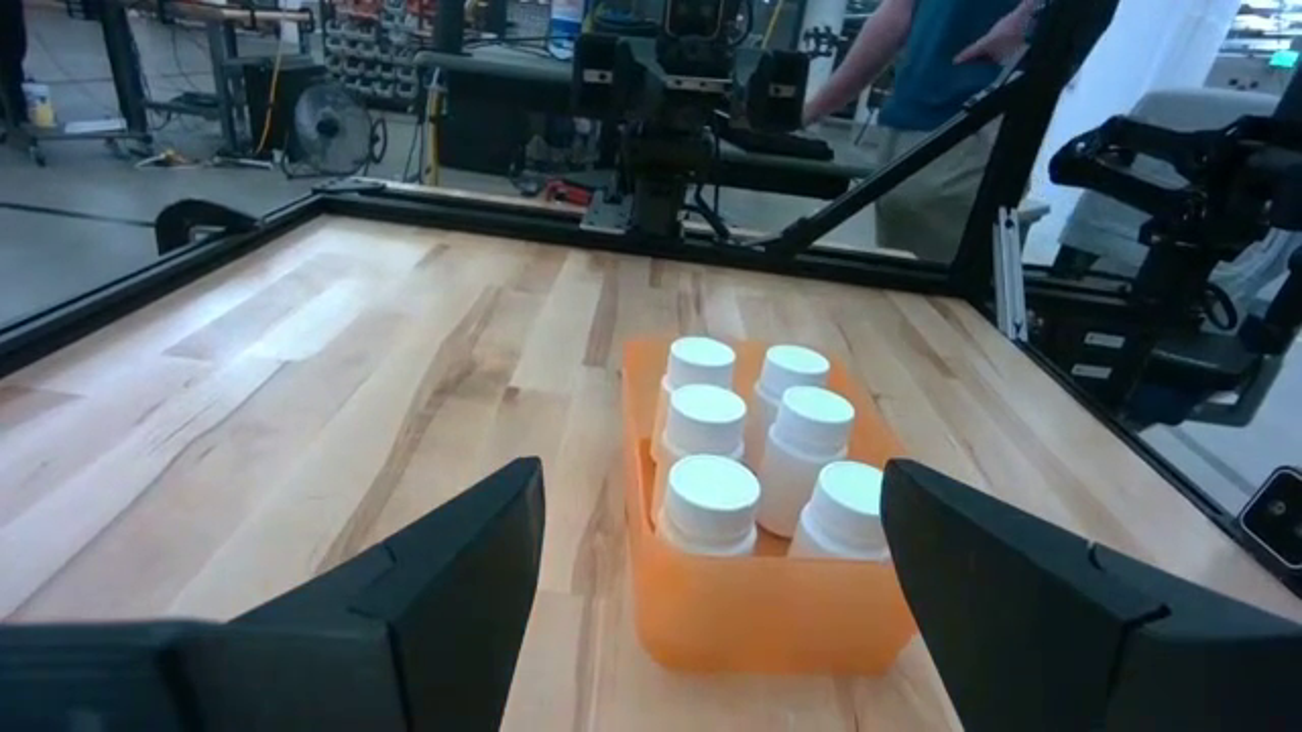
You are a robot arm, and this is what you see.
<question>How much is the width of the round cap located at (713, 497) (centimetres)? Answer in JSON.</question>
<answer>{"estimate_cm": 3.3}</answer>
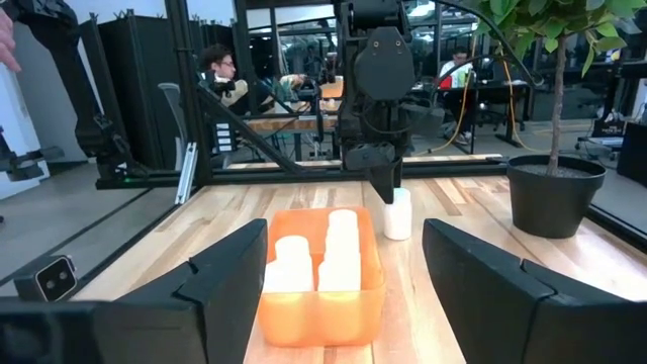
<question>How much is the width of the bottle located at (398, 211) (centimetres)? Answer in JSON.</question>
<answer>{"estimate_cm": 4.2}</answer>
